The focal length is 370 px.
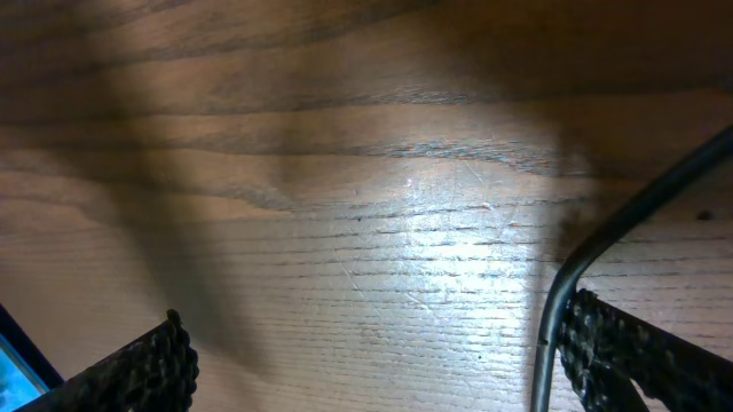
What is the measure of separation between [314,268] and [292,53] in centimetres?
7.3

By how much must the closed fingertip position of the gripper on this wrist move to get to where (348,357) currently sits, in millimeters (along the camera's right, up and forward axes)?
(-6, -27, 55)

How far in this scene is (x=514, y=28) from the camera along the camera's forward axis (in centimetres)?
8.4

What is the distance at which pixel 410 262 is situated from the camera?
0.395ft

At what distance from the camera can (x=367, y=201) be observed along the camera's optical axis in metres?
0.116

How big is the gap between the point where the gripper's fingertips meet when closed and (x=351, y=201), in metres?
0.043

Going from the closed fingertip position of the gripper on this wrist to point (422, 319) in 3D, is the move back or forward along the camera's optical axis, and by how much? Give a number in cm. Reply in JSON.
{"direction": "forward", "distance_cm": 3.4}

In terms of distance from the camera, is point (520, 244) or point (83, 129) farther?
point (83, 129)

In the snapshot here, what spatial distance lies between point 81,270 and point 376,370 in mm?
156

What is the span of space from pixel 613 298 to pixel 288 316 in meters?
0.113

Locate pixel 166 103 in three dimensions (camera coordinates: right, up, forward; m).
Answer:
(-0.066, 0.034, 0.124)

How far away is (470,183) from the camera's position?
10.3cm

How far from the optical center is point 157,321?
0.184m

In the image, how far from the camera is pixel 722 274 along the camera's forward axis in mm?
92

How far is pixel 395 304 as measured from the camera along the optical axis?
13.0cm

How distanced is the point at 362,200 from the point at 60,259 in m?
0.173

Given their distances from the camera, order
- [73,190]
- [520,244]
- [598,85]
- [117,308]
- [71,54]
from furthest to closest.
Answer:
[117,308] → [73,190] → [71,54] → [520,244] → [598,85]

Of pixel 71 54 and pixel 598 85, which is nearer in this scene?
pixel 598 85

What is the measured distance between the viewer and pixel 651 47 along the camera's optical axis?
0.254 ft

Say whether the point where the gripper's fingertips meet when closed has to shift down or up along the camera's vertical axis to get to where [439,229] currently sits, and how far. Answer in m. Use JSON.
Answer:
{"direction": "up", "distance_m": 0.027}

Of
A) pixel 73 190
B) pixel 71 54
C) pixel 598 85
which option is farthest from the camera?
pixel 73 190

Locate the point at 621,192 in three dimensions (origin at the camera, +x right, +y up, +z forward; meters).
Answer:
(0.064, 0.003, 0.092)

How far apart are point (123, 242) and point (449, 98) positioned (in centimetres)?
15.3

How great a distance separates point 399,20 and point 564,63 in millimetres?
40

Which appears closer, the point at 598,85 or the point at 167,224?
the point at 598,85

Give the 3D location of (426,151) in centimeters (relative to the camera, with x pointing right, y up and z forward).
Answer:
(1.8, 1.5, 10.3)

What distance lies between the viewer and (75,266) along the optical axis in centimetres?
18.6
